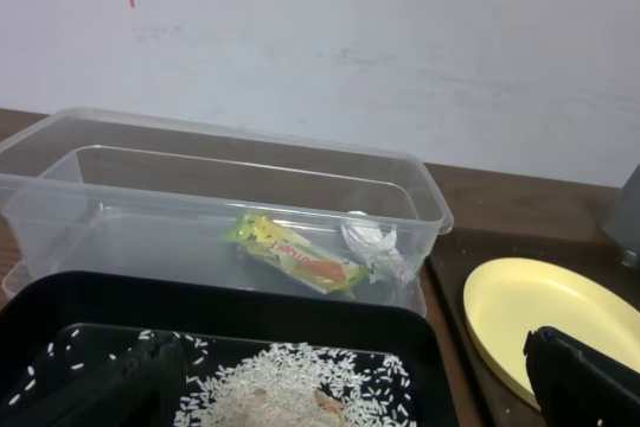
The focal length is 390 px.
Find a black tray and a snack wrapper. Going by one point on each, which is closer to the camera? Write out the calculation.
Black tray: at (108, 306), depth ≈ 26.3 cm
Snack wrapper: at (330, 273), depth ≈ 29.1 cm
Depths: 26.3 < 29.1
Answer: black tray
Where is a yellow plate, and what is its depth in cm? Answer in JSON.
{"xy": [524, 294], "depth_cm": 38.2}
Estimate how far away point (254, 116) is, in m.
0.57
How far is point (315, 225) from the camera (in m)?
0.26
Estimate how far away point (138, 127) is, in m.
0.34
